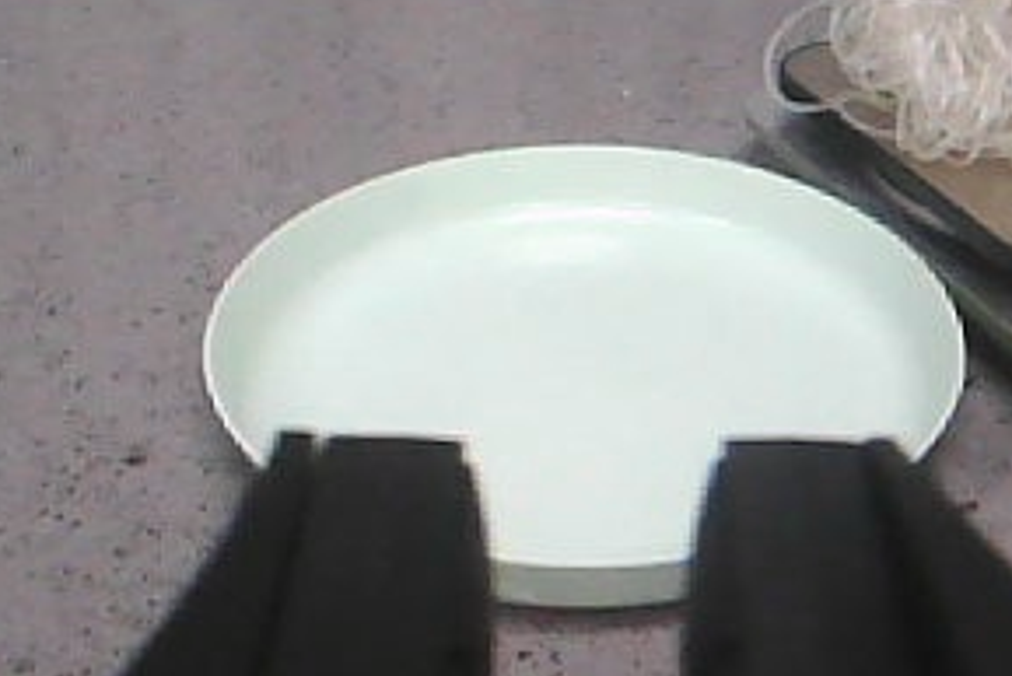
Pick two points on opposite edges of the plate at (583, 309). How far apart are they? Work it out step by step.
True size ≈ 17.8 cm
Edge pixels: (208, 376), (961, 376)
Size in the image = 961 - 208 = 753 px
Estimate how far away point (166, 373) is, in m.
0.44
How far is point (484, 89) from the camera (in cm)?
59.7
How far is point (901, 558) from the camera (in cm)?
9.7
